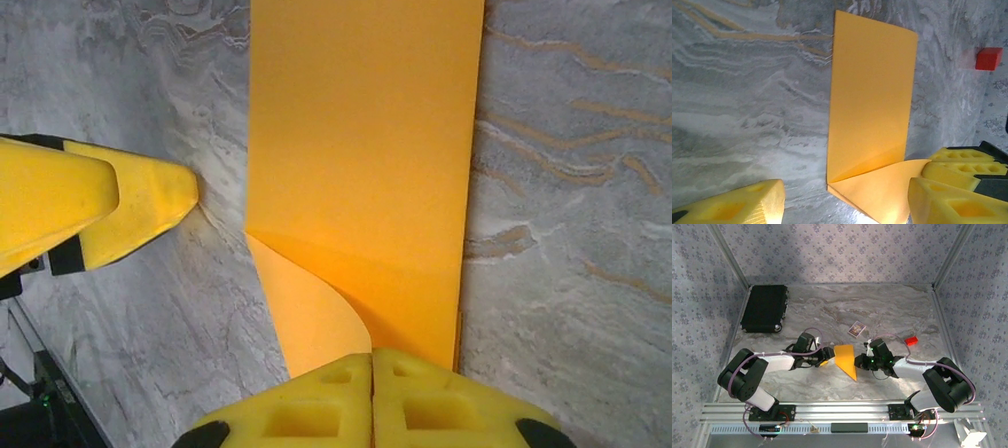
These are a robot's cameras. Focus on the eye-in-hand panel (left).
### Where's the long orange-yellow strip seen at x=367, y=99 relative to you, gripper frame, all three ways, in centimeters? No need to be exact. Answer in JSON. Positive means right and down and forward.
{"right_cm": 0, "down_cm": -4, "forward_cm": 6}

